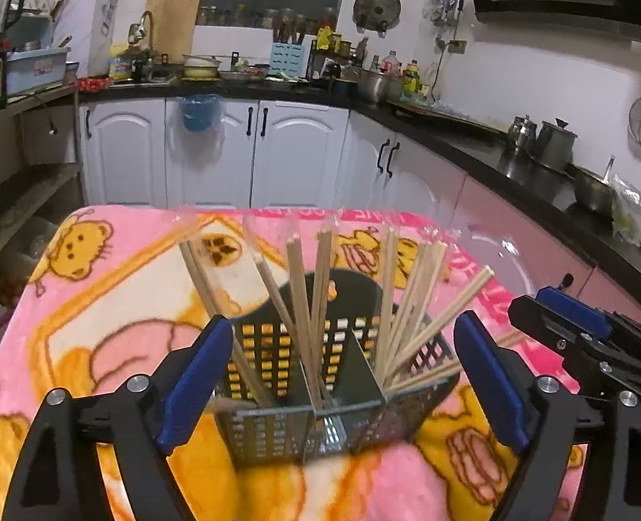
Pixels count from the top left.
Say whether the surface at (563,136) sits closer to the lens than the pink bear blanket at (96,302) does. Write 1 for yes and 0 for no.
0
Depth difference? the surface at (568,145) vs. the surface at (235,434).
56.9cm.
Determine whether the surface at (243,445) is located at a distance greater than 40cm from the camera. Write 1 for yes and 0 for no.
0
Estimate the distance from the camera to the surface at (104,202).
126.2cm.
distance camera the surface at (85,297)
35.1cm.
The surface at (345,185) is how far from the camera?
142.3cm.
